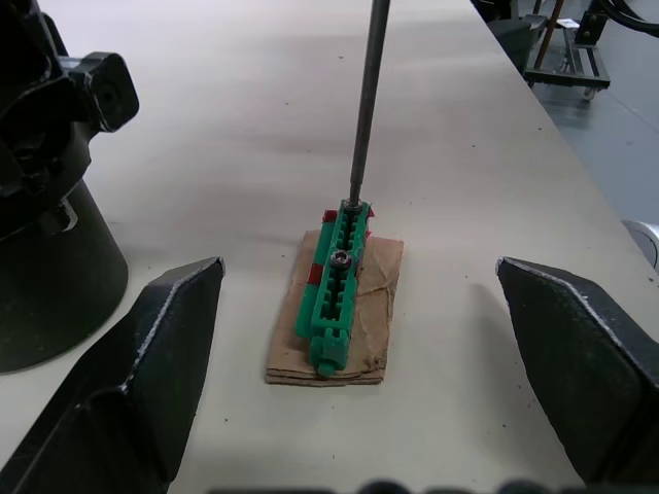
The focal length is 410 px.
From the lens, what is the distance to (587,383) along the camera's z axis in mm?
67

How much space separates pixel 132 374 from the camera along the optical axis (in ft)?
0.193

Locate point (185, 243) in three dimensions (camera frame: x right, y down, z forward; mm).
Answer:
(-44, 0, 128)

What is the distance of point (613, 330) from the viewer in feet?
0.211

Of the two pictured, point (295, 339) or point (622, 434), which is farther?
point (295, 339)

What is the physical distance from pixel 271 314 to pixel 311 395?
2.5 cm

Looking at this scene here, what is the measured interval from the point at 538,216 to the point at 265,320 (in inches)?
3.70

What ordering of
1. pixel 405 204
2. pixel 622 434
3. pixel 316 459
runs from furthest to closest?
pixel 405 204 → pixel 316 459 → pixel 622 434

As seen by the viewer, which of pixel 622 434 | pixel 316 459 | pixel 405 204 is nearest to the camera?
pixel 622 434

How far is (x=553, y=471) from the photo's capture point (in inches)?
3.09

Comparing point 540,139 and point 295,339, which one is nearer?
point 295,339

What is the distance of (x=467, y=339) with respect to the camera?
0.101 metres

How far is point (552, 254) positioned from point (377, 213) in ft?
0.177

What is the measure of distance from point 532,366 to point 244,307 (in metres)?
0.070

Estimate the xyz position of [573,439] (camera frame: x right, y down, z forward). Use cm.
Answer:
(4.3, 3.5, 7.2)

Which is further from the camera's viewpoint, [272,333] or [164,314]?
[272,333]

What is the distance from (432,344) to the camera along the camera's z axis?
0.329 feet

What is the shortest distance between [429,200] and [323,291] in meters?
0.065

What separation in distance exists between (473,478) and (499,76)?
209 millimetres

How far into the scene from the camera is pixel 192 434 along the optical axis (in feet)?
0.279

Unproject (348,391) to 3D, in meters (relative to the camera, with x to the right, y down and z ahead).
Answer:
(0.004, 0.033, 0.092)

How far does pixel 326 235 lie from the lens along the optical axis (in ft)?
0.370

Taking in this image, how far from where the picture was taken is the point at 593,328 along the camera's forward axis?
0.217 ft
